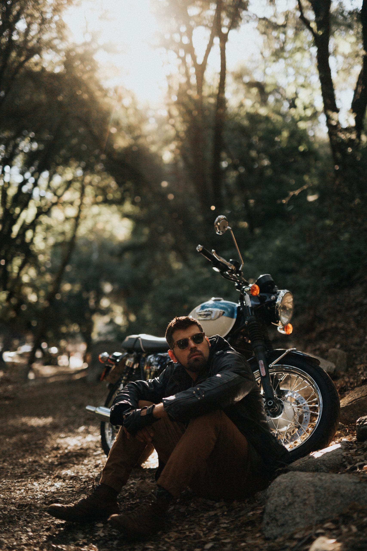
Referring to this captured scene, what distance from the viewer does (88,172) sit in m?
16.5

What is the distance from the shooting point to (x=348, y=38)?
645 cm

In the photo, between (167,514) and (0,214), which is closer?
(167,514)

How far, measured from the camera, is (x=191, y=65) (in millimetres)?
11422

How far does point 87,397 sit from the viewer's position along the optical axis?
10320 mm

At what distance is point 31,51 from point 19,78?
4.68ft

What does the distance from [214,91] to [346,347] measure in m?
8.04

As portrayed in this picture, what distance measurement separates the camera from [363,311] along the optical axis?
7.04 metres

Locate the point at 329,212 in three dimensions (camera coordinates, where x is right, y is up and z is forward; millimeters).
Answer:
(2399, 1024, 7609)

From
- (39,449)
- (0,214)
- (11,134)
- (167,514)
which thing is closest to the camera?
(167,514)

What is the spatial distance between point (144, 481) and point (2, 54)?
8958mm

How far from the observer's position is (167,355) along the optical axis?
4391mm

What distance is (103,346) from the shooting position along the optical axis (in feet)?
39.5

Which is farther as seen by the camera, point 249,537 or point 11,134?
point 11,134

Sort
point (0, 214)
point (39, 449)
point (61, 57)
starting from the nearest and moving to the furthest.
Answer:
point (39, 449) < point (61, 57) < point (0, 214)

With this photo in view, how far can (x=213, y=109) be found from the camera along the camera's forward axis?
12508 millimetres

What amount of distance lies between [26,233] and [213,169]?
8.08 meters

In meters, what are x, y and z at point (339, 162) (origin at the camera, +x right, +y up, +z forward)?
(2.53, 1.82, 7.51)

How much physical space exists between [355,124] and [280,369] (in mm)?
5077

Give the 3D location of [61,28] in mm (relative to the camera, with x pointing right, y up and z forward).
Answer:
(-2466, 4964, 9359)

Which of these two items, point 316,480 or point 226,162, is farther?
point 226,162

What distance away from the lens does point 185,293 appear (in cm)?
1112

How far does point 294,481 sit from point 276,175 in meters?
11.2
